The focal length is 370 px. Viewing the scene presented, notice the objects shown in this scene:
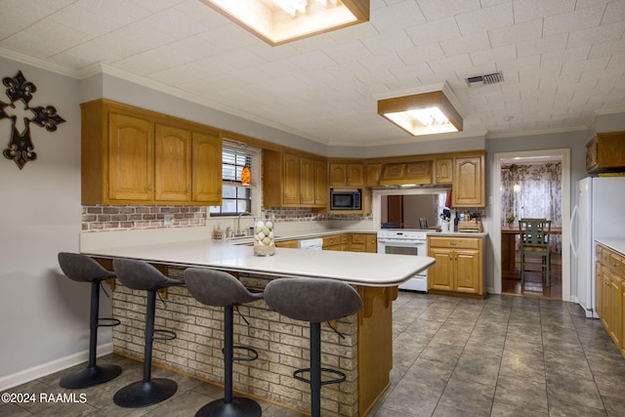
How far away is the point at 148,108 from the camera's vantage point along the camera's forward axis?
3.33m

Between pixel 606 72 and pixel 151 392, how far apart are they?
4.28m

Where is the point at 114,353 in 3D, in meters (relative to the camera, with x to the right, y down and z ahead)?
(-1.74, 1.27, 3.24)

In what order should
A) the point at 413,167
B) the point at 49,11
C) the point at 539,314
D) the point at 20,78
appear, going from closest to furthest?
1. the point at 49,11
2. the point at 20,78
3. the point at 539,314
4. the point at 413,167

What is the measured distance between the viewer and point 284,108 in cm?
418

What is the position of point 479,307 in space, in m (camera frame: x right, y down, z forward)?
(2.18, 1.28, 4.78)

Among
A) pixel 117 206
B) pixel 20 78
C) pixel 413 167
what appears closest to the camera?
pixel 20 78

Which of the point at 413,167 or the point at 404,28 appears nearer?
the point at 404,28

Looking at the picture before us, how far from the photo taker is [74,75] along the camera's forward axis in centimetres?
307

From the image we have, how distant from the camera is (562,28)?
231 cm

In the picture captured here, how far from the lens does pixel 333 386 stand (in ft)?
7.14

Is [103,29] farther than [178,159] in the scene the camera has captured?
No

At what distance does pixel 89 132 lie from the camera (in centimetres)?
306

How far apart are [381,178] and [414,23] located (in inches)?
158

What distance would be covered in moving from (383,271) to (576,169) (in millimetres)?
4556

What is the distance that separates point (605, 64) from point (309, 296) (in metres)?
3.01

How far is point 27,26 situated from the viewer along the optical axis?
7.68ft

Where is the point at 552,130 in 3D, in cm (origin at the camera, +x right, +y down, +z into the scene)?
(334, -109, 513)

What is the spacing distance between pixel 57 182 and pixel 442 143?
195 inches

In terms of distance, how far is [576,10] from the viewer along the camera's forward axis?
210cm

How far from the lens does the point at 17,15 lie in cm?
220

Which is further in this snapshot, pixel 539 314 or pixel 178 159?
pixel 539 314

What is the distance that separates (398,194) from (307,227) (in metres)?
1.68
